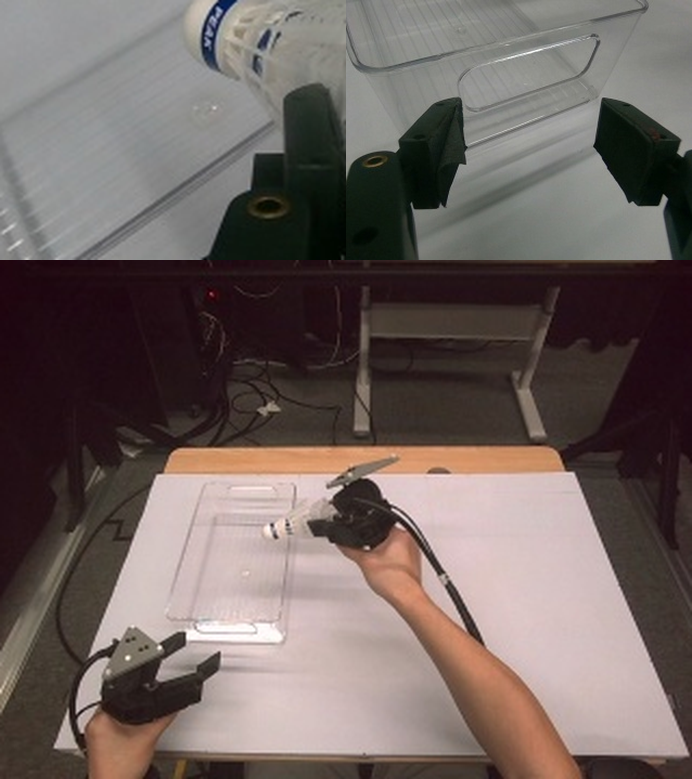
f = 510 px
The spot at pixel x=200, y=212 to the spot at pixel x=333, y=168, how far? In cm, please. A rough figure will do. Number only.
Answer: 16
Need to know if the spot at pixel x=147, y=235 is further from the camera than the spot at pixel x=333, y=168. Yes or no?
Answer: Yes
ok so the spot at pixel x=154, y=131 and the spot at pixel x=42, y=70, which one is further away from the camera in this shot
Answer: spot at pixel x=42, y=70
